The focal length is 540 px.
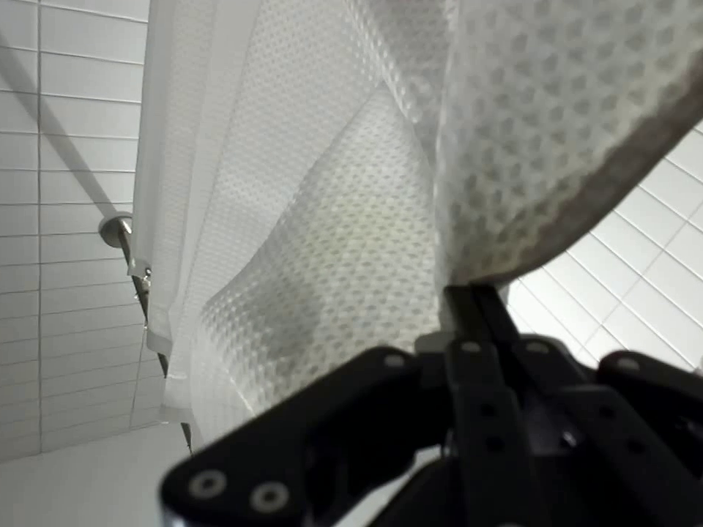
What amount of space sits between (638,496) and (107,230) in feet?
3.836

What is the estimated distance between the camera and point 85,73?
917mm

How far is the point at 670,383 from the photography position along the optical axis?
108mm

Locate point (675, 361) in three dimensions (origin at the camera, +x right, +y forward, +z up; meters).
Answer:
(0.648, 1.046, -0.196)

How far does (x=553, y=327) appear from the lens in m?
1.291

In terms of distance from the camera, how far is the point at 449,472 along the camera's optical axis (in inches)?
3.45

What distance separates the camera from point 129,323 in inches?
50.78

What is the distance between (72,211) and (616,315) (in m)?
1.134

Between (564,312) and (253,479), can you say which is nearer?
(253,479)

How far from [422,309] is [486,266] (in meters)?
0.032

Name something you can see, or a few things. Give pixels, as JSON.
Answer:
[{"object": "curtain rod", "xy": [164, 365]}]

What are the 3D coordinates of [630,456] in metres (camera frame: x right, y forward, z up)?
(0.044, 0.083, -0.030)

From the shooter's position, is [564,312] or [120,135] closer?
[120,135]

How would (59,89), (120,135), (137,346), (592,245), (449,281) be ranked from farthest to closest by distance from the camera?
(137,346) → (592,245) → (120,135) → (59,89) → (449,281)

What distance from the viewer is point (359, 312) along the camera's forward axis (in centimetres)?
18.8

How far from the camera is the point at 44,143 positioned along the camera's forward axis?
0.955 metres

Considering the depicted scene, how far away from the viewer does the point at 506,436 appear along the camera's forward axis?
0.087 metres

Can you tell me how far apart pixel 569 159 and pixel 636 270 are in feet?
3.594
